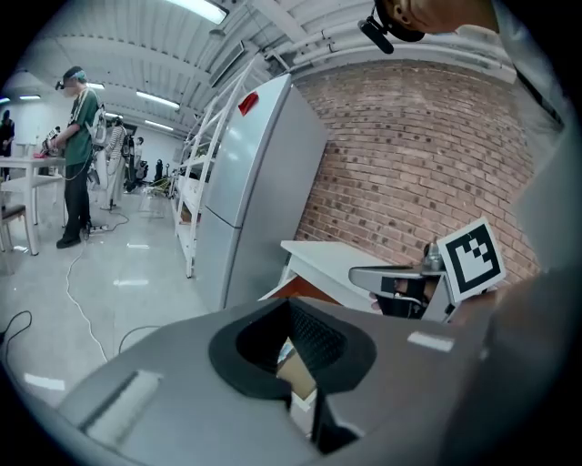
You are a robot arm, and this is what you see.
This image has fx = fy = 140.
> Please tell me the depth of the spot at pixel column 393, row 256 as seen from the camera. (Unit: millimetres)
~691 mm.
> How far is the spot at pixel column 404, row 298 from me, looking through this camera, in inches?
~5.0 in.
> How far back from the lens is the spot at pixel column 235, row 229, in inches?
~24.9 in.
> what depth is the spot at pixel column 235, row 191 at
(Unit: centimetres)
~62.2 cm.
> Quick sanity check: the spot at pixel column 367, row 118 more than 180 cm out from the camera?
No.
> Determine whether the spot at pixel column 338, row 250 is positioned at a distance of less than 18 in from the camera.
No.
